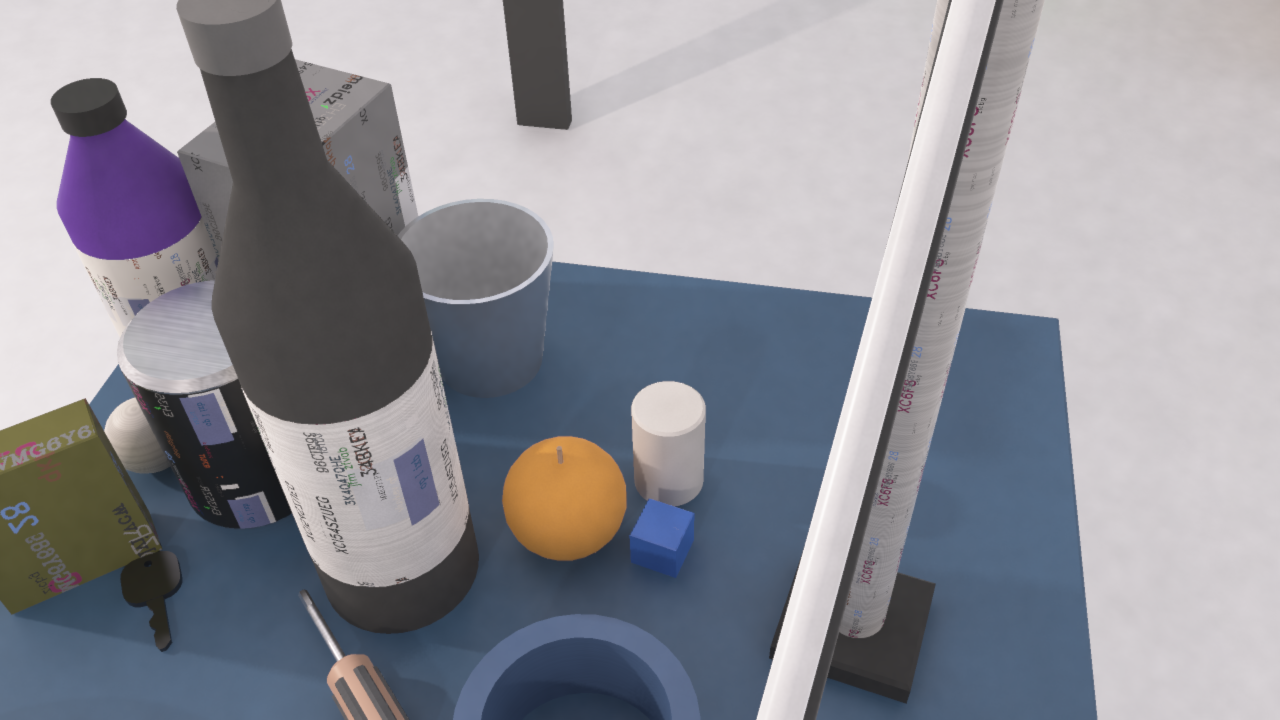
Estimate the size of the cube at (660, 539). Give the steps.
Real size ≈ 3.2 cm
Opposite edges: (651, 568), (672, 506)
Size in pixels = √((672 − 651)² + (568 − 506)²) = 65 px
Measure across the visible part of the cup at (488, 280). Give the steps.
Real size ≈ 10.9 cm
Opposite edges: (464, 200), (521, 387)
Size in pixels = √((521 − 464)² + (387 − 200)²) = 195 px
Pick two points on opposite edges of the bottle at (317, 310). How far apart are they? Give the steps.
Real size ≈ 7.3 cm
Opposite edges: (219, 332), (421, 287)
Size in pixels = √((421 − 219)² + (332 − 287)²) = 207 px
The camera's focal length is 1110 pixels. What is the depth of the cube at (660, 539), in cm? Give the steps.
Depth = focal length × real size ÷ size in pixels = 1110 × 3.2 ÷ 65 = 54.6 cm
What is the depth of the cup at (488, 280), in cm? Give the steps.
Depth = focal length × real size ÷ size in pixels = 1110 × 10.9 ÷ 195 = 62.0 cm
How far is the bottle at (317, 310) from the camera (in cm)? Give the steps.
Depth = focal length × real size ÷ size in pixels = 1110 × 7.3 ÷ 207 = 39.1 cm
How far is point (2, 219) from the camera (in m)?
2.178
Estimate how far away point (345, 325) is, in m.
0.390
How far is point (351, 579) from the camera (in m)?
0.492
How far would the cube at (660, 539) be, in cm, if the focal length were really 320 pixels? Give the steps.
Depth = focal length × real size ÷ size in pixels = 320 × 3.2 ÷ 65 = 15.8 cm
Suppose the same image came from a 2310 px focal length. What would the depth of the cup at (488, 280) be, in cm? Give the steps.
Depth = focal length × real size ÷ size in pixels = 2310 × 10.9 ÷ 195 = 129.1 cm
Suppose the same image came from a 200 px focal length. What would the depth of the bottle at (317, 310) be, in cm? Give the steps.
Depth = focal length × real size ÷ size in pixels = 200 × 7.3 ÷ 207 = 7.1 cm
